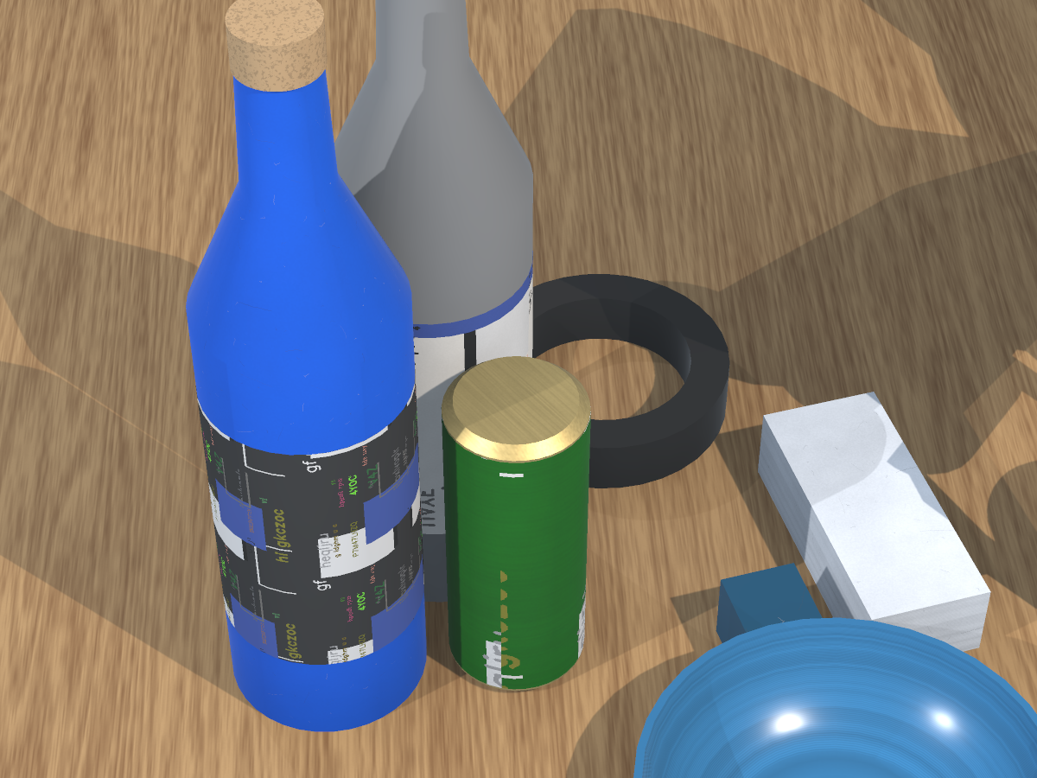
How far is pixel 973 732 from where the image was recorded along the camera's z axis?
2.875 ft

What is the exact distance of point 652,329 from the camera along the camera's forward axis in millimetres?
1045

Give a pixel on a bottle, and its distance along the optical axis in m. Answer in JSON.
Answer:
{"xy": [307, 403], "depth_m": 0.781}

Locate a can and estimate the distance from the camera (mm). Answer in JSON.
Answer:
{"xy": [516, 520], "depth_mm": 844}

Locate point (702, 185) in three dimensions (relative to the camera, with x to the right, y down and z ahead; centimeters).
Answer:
(8.8, -9.8, 113.8)

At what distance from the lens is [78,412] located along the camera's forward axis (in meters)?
1.03

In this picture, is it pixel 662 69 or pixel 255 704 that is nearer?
pixel 255 704

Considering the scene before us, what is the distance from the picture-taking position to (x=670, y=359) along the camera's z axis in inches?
41.21

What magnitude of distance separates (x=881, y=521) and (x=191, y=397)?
0.31 meters

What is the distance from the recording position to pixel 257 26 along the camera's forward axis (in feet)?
2.35

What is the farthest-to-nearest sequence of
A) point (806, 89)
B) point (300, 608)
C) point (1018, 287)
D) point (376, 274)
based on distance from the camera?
1. point (806, 89)
2. point (1018, 287)
3. point (300, 608)
4. point (376, 274)

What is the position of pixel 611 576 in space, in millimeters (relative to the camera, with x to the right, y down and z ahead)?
(38, 76, 958)

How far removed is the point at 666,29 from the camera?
1230 mm

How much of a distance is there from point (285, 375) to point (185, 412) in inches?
10.37

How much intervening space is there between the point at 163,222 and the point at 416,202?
332 mm

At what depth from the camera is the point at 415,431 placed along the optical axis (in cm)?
83.6

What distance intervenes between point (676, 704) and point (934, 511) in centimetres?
14.5

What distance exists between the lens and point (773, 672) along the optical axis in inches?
35.10

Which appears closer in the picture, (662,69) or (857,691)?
(857,691)
